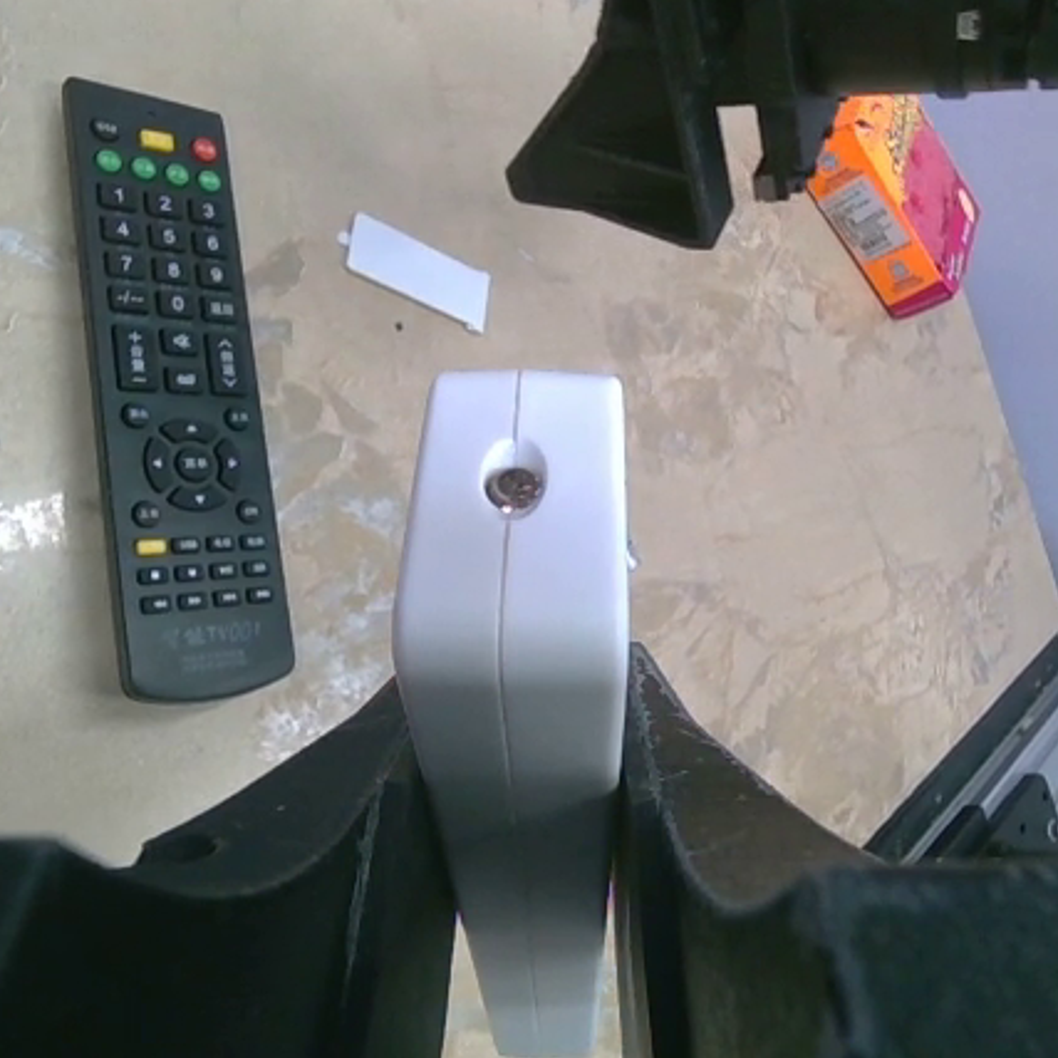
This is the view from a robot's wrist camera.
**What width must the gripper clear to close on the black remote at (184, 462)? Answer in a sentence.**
The physical width of the black remote at (184, 462) comes out to 4.5 cm.

